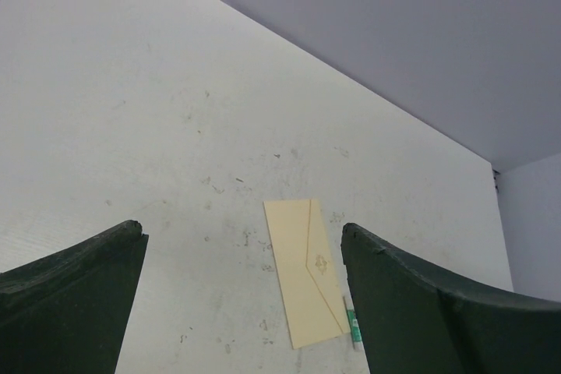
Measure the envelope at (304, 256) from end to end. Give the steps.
True span ≈ 21.8 cm
Endpoints: (293, 200), (321, 341)
Span in pixels = sqrt((321 - 293)^2 + (341 - 200)^2) = 144 px
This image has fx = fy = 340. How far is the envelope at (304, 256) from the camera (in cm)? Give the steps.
Distance from the camera = focal length * true span / span in pixels = 340 * 21.8 / 144 = 51.5 cm
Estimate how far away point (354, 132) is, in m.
0.696
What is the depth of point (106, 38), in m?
0.505
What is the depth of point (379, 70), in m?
0.724
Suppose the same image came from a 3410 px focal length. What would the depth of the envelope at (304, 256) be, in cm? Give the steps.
Distance from the camera = focal length * true span / span in pixels = 3410 * 21.8 / 144 = 516.2 cm
